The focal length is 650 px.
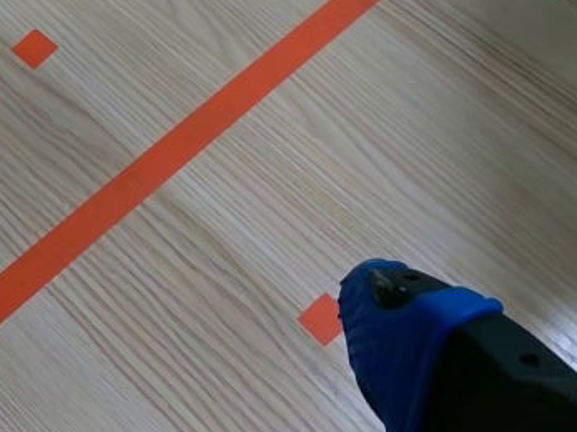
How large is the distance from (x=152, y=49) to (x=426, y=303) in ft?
0.99

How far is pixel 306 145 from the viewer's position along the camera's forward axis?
352 mm

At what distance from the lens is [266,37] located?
0.38m

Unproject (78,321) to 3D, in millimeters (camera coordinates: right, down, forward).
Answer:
(-100, 50, 299)

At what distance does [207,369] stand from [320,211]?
9.9cm

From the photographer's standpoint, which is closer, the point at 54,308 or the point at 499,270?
the point at 54,308

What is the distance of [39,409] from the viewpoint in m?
0.28

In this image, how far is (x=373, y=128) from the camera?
0.36m

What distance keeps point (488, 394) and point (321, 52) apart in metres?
0.31

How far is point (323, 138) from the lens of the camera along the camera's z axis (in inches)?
13.95

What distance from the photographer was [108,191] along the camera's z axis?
0.33 meters

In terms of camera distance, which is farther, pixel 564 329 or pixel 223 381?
pixel 564 329

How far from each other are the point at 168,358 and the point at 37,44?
0.20 meters

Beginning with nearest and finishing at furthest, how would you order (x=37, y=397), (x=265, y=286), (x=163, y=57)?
1. (x=37, y=397)
2. (x=265, y=286)
3. (x=163, y=57)

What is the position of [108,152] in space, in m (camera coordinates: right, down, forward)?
(-0.095, -0.034, 0.337)

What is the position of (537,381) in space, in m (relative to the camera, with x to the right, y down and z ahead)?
(0.031, 0.021, 0.084)

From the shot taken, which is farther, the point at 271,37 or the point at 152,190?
the point at 271,37

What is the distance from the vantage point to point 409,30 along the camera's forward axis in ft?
1.28

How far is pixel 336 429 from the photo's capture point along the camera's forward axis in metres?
0.29

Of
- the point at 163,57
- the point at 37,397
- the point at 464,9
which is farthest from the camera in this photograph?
the point at 464,9

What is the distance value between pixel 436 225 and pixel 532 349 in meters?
0.25

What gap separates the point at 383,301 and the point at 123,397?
0.21m

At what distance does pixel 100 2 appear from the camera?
37.7 cm
